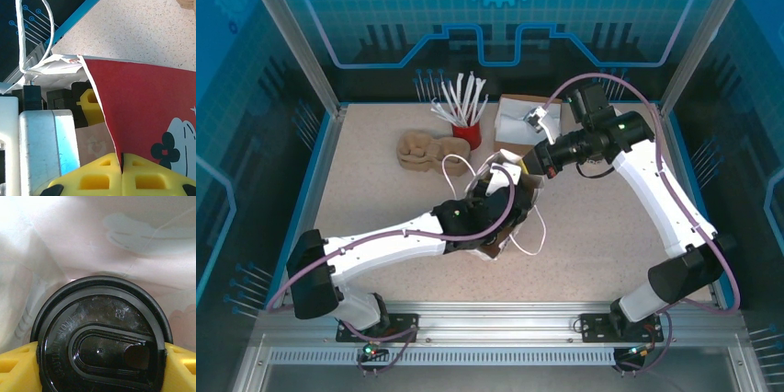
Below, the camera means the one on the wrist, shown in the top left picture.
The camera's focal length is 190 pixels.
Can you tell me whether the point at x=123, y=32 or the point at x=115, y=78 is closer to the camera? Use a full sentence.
Of the two, the point at x=123, y=32 and the point at x=115, y=78, the one nearest the camera is the point at x=115, y=78.

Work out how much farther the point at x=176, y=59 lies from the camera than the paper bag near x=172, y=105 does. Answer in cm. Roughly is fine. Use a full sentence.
Compared with the paper bag near x=172, y=105, the point at x=176, y=59 is farther from the lens by 30 centimetres.

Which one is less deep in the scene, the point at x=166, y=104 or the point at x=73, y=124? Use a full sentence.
For the point at x=166, y=104 versus the point at x=73, y=124, closer to the camera is the point at x=73, y=124.

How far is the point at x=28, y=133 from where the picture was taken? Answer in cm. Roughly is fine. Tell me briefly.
The point at x=28, y=133 sits 8 centimetres from the camera.

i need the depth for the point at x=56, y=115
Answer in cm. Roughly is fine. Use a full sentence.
Relative to the camera, the point at x=56, y=115 sits at a depth of 9 centimetres.

